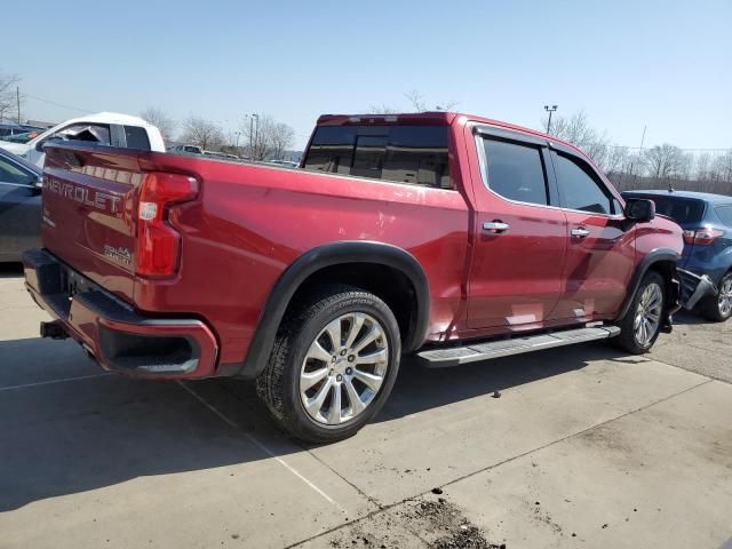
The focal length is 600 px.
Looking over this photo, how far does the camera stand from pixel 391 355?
142 inches

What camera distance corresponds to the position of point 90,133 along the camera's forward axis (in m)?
9.66

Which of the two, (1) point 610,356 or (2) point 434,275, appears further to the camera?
(1) point 610,356

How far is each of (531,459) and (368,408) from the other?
101cm

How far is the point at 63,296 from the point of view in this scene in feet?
11.6

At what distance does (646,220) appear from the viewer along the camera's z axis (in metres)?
5.39

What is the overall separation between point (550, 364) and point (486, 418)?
1756 millimetres

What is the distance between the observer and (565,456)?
12.0 ft

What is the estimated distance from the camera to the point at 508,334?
4.54 m

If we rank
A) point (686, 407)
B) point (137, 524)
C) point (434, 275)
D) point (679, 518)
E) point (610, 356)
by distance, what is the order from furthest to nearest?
point (610, 356) > point (686, 407) > point (434, 275) > point (679, 518) > point (137, 524)

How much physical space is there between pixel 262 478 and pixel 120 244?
4.47 ft

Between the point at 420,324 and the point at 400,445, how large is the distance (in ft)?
2.42

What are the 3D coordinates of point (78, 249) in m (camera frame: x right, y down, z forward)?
(-1.62, -0.14, 3.38)

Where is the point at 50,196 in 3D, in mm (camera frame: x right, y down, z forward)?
(-2000, -497, 3818)

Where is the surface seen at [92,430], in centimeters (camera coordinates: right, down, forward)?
(-155, 88, 340)

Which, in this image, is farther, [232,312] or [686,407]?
[686,407]

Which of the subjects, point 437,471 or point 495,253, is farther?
point 495,253

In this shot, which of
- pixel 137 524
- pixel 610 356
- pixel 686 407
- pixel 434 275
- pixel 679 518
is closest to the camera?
pixel 137 524

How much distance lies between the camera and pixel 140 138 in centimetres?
989

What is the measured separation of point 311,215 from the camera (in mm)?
3082

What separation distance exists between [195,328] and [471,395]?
2.49 m

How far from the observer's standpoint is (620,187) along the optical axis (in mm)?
36812

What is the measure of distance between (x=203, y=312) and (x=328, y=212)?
0.83 metres
